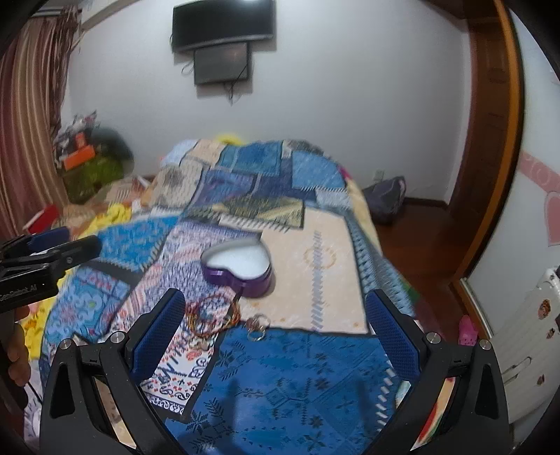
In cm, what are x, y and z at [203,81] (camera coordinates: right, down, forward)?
(-47.6, -103.7, 118.1)

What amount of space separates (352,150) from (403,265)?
943 mm

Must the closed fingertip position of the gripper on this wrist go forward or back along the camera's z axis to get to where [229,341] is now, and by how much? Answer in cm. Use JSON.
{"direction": "forward", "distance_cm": 7.5}

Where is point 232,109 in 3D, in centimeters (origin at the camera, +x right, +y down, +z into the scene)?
(-29.1, -88.5, 137.7)

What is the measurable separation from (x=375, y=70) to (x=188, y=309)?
69.59 inches

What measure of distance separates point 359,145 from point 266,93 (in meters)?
0.806

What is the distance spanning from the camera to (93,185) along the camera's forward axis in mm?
1218

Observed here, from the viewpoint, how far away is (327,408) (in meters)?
0.136

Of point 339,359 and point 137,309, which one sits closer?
point 339,359

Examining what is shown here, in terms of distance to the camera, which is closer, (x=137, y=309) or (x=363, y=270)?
(x=137, y=309)

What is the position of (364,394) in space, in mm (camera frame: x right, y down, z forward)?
(87, 154, 147)

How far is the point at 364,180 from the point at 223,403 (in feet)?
5.991

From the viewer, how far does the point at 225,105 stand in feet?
4.449

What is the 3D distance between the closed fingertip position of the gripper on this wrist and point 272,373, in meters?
0.094

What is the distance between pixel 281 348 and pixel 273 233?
0.762ft

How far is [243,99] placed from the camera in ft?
4.364

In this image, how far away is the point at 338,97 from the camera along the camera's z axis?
4.219 ft

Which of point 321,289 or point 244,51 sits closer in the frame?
point 321,289

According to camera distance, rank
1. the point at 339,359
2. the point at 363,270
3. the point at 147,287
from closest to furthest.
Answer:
the point at 339,359, the point at 147,287, the point at 363,270

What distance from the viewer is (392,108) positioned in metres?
1.275

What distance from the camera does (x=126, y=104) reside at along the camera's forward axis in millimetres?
1285

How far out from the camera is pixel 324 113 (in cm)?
136.8

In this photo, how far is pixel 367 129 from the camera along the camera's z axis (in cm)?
140.8

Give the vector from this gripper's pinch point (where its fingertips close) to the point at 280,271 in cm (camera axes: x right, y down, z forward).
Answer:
(1.0, 2.4, 19.1)

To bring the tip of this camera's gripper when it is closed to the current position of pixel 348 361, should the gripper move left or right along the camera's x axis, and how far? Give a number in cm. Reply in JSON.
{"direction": "right", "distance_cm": 7.5}

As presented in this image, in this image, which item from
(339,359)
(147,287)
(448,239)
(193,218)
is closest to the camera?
(339,359)

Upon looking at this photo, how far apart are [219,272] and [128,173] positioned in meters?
1.968
